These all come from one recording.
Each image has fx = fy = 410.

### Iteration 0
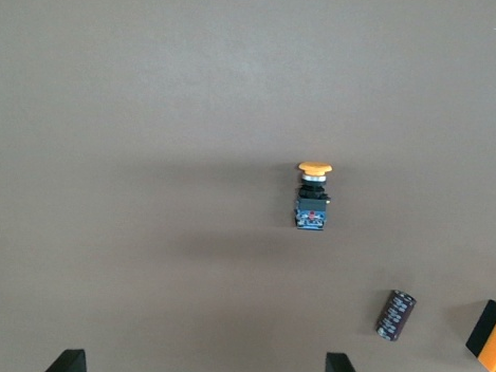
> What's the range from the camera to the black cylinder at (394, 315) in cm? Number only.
53.0
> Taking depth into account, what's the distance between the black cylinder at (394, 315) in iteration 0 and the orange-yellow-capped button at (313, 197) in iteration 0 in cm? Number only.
19.6

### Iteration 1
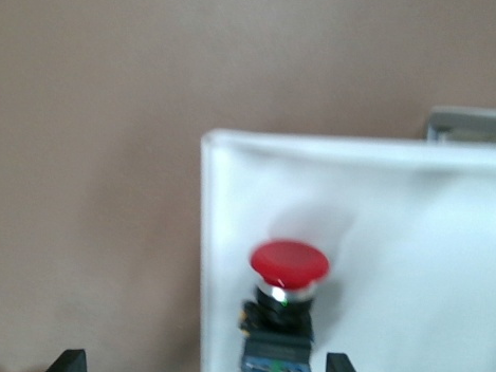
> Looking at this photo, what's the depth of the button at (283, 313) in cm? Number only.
20.4
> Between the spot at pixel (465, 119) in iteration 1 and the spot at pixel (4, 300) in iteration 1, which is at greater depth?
spot at pixel (4, 300) in iteration 1
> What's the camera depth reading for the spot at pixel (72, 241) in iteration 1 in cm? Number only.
38.3
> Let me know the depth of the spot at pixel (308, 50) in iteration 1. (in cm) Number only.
33.3
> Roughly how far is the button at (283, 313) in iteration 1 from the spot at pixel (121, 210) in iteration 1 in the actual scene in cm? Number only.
22.1
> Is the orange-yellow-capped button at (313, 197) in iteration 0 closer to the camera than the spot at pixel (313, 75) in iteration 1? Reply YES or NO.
NO
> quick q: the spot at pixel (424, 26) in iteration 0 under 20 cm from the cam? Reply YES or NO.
NO
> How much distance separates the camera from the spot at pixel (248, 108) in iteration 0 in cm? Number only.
50.3
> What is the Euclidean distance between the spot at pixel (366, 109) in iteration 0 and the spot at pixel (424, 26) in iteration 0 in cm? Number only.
11.2
